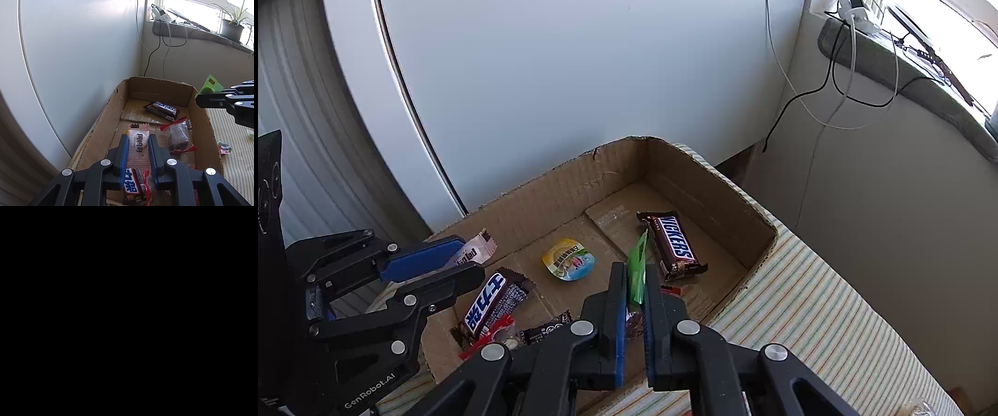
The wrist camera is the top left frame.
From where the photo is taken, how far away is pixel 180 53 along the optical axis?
1.874 ft

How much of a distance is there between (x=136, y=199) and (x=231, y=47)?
0.758 m

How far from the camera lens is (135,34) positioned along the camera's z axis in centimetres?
45.6

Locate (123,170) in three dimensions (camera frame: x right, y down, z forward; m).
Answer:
(-0.003, 0.043, 0.073)

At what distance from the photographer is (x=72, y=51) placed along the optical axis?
0.544 ft

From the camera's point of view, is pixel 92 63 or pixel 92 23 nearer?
pixel 92 23

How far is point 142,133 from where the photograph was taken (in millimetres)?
126

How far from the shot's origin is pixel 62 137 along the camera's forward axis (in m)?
0.177

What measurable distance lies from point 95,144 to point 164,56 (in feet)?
1.870

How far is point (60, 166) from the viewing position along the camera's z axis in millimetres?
162

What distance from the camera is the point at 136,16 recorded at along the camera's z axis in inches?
16.47

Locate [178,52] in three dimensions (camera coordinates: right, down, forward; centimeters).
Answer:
(25.5, -25.6, 57.2)

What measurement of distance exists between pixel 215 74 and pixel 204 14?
907 mm

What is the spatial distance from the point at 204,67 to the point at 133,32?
41.9 centimetres

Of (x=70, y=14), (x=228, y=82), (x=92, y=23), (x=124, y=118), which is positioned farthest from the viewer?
(x=228, y=82)

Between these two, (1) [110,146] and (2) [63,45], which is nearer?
(2) [63,45]

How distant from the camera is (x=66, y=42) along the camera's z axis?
0.147 meters

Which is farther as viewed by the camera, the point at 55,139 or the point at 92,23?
the point at 92,23

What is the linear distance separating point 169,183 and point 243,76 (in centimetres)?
81.2

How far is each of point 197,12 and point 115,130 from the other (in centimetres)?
142.1

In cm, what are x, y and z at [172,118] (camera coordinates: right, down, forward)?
(9.1, 3.2, 24.7)

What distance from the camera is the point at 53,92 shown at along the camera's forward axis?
0.147 meters

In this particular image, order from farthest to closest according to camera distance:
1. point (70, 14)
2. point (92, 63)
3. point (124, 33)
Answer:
point (124, 33) > point (92, 63) > point (70, 14)
